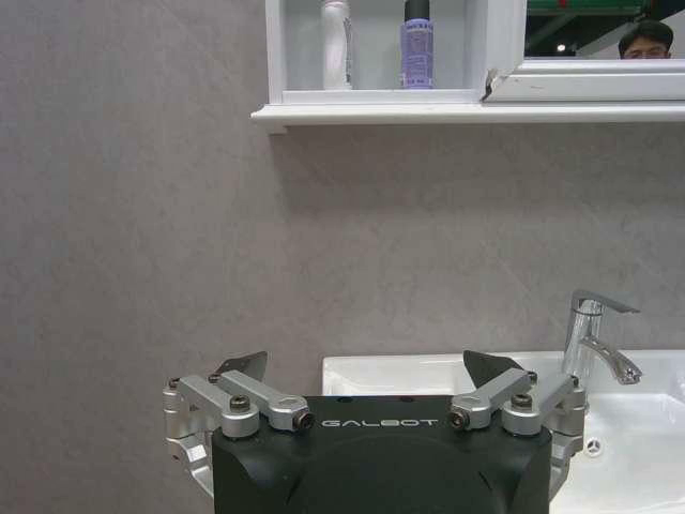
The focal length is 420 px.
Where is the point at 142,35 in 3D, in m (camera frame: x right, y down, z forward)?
(-0.303, -0.341, 0.629)

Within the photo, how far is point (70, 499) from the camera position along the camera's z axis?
77.2cm

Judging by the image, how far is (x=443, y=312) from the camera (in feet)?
2.32

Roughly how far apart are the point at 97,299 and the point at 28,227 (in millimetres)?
157

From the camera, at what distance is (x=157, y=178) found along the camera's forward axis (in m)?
0.67

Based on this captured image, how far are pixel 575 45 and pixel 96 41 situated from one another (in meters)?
0.69

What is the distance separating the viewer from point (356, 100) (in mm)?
549

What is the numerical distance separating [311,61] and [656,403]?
0.77 m

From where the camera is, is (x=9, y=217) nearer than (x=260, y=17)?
No

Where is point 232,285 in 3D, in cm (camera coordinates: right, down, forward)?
(-18.4, 3.7, 69.9)

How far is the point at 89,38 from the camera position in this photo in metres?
0.63

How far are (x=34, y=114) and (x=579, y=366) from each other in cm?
92.6

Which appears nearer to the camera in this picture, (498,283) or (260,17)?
(260,17)

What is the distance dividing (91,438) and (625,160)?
3.360 ft

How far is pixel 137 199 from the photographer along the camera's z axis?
67.4cm

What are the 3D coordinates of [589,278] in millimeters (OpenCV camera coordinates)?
(411, 27, 702)

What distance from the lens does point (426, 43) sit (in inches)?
21.92

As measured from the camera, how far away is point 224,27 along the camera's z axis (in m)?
0.63

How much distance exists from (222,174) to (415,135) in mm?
310

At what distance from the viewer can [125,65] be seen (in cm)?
63.6
